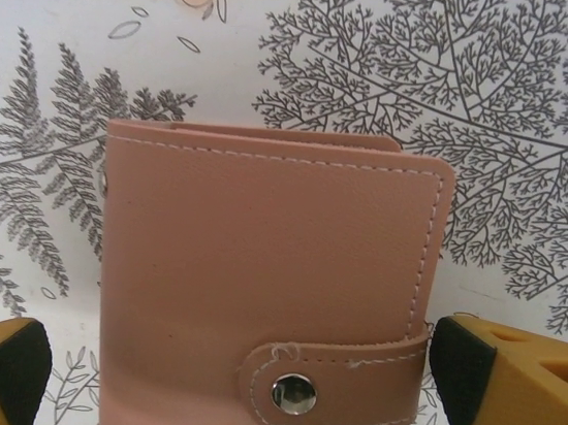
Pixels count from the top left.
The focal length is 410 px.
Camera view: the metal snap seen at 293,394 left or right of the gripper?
Right.
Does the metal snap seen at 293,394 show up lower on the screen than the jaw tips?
Yes.
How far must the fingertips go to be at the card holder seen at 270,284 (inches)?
Approximately 0.8 in.
